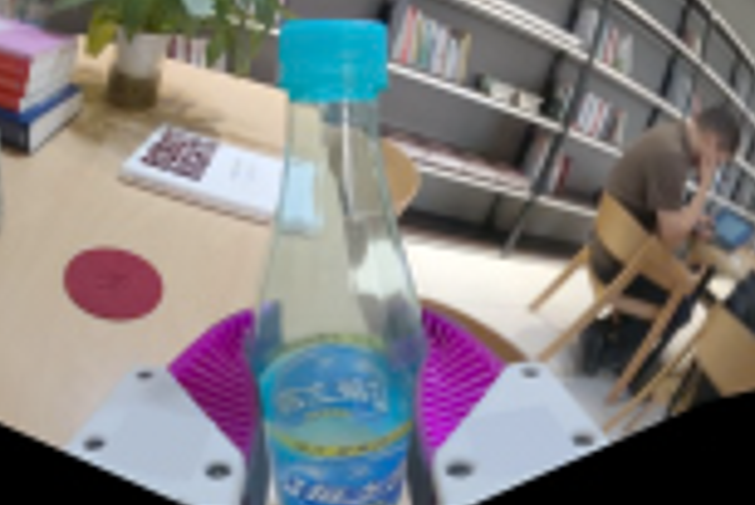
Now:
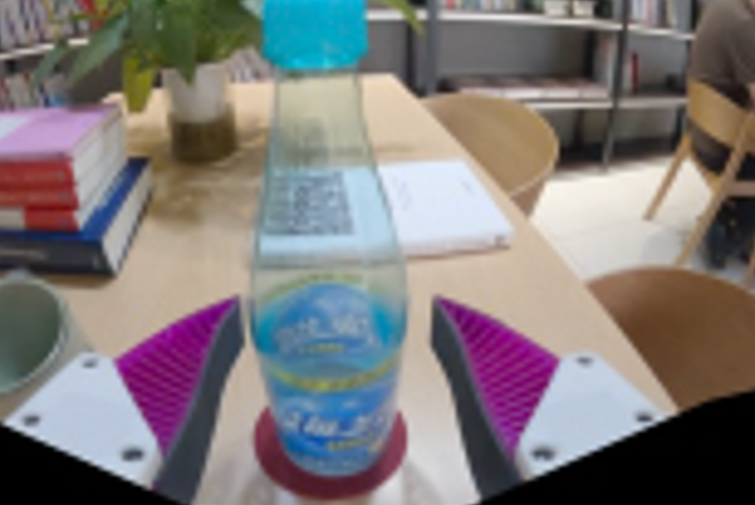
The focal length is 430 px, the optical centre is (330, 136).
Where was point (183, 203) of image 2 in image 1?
[96, 128]
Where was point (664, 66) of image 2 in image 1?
[596, 178]
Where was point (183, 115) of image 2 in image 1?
[121, 67]
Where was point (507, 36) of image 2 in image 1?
[448, 105]
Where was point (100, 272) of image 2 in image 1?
[21, 148]
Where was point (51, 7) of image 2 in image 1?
out of view
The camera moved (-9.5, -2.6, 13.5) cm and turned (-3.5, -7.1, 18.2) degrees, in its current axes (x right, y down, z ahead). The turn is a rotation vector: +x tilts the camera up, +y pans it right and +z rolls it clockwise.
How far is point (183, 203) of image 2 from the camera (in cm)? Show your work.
Same point in image 1: (96, 128)
Lens distortion: too large to triangulate
Depth: about 46.1 cm
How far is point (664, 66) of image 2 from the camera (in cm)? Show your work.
Same point in image 1: (596, 178)
Lens distortion: too large to triangulate
Depth: about 219.2 cm
